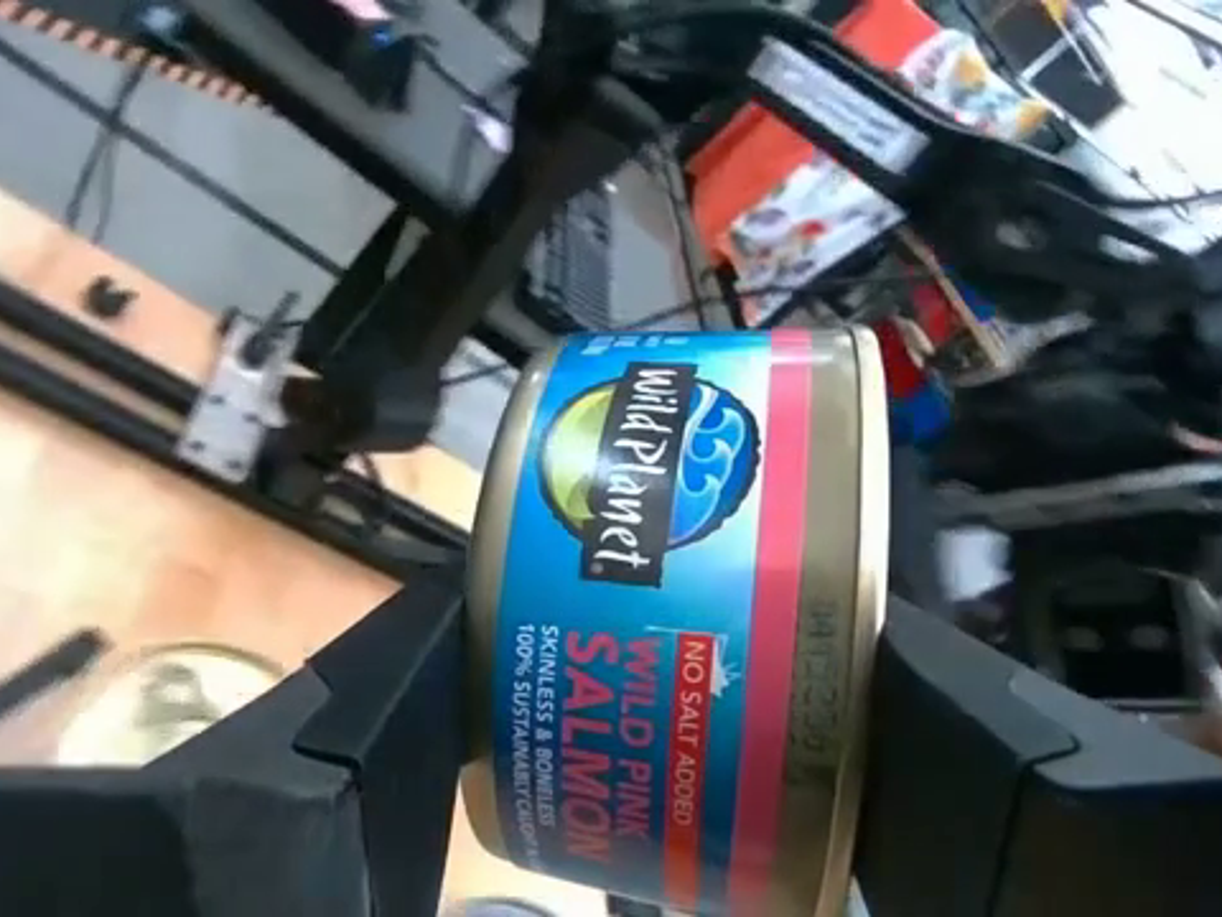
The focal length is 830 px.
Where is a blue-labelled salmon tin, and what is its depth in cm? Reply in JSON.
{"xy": [675, 587], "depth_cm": 8.6}
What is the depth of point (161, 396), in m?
0.630
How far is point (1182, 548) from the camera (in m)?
0.236
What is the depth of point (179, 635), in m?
0.544
